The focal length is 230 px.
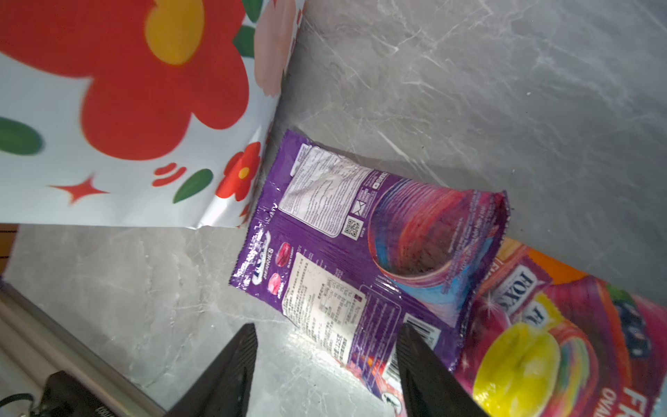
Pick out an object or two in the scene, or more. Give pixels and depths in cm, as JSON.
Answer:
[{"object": "purple packet", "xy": [346, 231], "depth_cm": 15.0}, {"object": "white flowered paper bag", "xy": [108, 108], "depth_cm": 8.8}]

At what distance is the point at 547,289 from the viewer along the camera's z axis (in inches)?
4.93

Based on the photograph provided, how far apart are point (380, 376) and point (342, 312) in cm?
3.6

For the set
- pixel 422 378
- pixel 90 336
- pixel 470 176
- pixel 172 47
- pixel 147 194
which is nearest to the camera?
pixel 422 378

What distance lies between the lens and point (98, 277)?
0.265 metres

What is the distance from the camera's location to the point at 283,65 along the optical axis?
7.06 inches

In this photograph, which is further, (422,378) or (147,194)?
(147,194)

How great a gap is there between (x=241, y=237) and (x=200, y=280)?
5.8 cm

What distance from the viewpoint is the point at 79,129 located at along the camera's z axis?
85mm

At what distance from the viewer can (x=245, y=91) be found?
5.48 inches

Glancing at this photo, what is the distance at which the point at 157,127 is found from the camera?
10.5 centimetres

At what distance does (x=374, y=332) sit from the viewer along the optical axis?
0.131 m

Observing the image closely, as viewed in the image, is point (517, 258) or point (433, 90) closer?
point (517, 258)

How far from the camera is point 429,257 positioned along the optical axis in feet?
0.417

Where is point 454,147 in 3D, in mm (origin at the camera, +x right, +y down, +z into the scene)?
(96, -38, 173)

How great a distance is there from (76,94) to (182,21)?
4.6cm

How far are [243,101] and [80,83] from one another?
73 mm

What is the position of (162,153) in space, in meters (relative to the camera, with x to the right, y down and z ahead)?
(-0.079, -0.022, 0.113)
